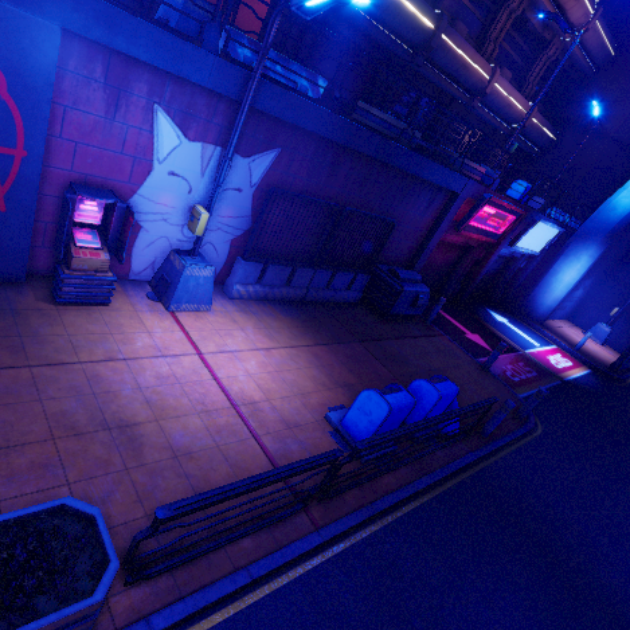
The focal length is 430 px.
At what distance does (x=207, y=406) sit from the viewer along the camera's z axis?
696 cm

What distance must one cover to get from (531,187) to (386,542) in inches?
637

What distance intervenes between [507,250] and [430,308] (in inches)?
264

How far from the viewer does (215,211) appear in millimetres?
9441

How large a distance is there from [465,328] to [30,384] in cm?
1559

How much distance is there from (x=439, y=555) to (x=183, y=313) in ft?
21.3

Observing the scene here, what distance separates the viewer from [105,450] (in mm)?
5400

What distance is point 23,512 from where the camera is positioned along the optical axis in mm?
3567

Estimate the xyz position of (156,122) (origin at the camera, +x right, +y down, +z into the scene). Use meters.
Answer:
(-2.84, -3.40, 7.57)

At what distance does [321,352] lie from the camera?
10259mm

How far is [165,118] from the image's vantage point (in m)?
7.63

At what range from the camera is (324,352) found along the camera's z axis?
1032 cm

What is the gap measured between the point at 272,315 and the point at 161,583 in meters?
6.97

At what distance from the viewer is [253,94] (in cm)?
766

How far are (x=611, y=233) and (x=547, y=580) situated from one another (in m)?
19.2

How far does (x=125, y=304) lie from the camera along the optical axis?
327 inches

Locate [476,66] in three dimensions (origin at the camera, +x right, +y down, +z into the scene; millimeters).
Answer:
(6787, -10581, 19278)

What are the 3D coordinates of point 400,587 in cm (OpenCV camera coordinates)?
(119, 384, 601)

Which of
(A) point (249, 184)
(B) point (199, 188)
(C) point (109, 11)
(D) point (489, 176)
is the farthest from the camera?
(D) point (489, 176)

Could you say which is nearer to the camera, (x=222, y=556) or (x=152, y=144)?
(x=222, y=556)

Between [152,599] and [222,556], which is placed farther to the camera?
[222,556]

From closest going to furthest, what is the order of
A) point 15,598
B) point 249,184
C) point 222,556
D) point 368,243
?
point 15,598 → point 222,556 → point 249,184 → point 368,243

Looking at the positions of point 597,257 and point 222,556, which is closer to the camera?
point 222,556
